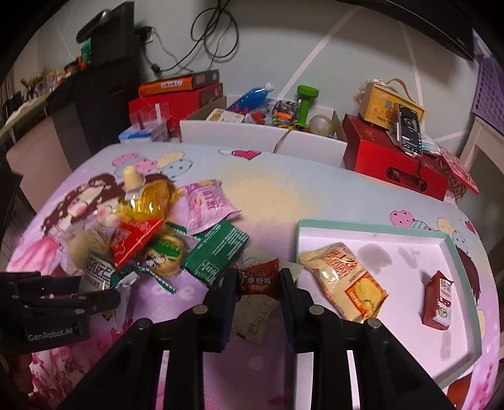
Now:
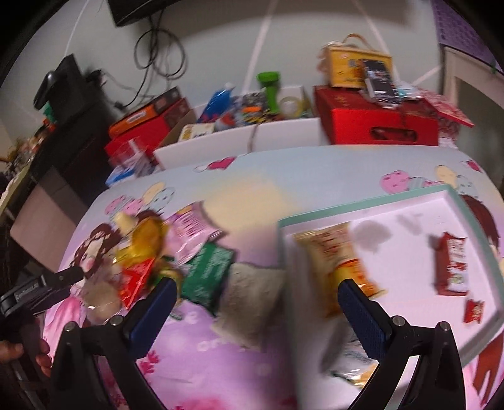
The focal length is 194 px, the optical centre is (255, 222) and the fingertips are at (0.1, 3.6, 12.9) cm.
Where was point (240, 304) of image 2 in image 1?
[248, 289]
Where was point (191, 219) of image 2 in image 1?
[213, 193]
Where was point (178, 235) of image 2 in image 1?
[196, 203]
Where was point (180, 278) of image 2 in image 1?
[184, 248]
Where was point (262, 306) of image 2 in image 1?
[270, 297]
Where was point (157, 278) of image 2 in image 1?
[158, 242]
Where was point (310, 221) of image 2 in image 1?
[325, 229]
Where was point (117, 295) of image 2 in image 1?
[106, 248]
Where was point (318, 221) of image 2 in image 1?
[333, 231]
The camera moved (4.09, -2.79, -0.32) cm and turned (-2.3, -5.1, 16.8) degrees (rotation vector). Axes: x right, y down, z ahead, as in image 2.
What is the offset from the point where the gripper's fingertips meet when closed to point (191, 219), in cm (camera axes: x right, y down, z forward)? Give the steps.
Same point in image 1: (213, 193)
Lens distortion: small
Without the rotation = (213, 193) rotated by (2.3, 5.1, -16.8) degrees = (223, 196)
Parallax in x = 223 − 191 = 32 px
Pixels from centre = 223 − 255 = -32 px
Depth = (focal length × move right − pixels from centre × move ahead) ÷ parallax = (194 × 4.09 − (-32) × (-0.32)) ÷ 32 = (793.46 − 10.24) ÷ 32 = 783.22 ÷ 32 = 24.5 cm
Right of the camera ≈ -8.4 cm
Down from the camera ≈ -0.3 cm
Offset = (right, down, depth) − fingertips = (-8.4, -0.3, 24.5) − (0.1, 3.6, 12.9) = (-8.5, -3.9, 11.6) cm
Is that point where the fingertips would close? no
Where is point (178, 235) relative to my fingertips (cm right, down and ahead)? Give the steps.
Same point in image 1: (196, 203)
Lens distortion: small
Without the rotation = (196, 203) rotated by (2.3, 5.1, -16.8) degrees = (210, 211)
Parallax in x = 210 − 178 = 32 px
Pixels from centre = 210 − 255 = -45 px
Depth = (focal length × move right − pixels from centre × move ahead) ÷ parallax = (194 × 4.09 − (-45) × (-0.32)) ÷ 32 = (793.46 − 14.4) ÷ 32 = 779.06 ÷ 32 = 24.3 cm
Right of the camera ≈ -10.3 cm
Down from the camera ≈ 1.7 cm
Offset = (right, down, depth) − fingertips = (-10.3, 1.7, 24.3) − (0.1, 3.6, 12.9) = (-10.4, -1.9, 11.4) cm
Is that point where the fingertips would close? no
